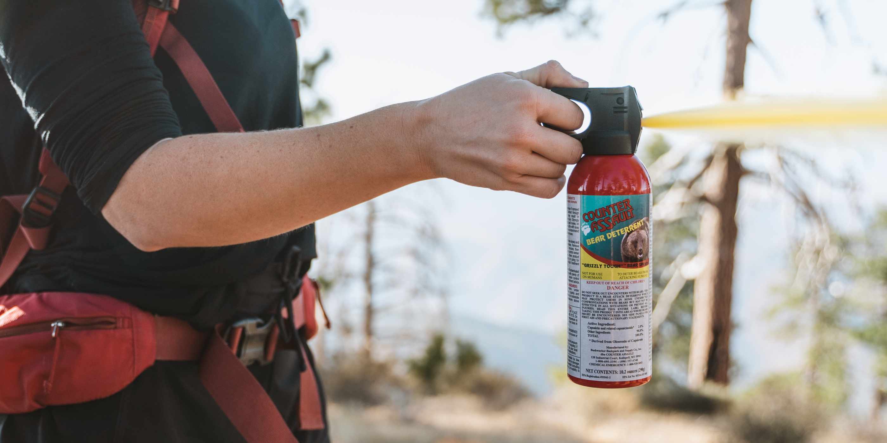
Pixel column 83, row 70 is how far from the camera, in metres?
about 0.621 m

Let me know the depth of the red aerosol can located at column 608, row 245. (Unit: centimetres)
about 72.3 cm

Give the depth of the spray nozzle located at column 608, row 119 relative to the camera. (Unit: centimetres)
about 72.8 cm

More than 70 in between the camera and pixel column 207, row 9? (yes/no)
no

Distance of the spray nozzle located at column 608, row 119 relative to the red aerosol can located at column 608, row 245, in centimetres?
about 9.8 cm

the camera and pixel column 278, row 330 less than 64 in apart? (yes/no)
yes

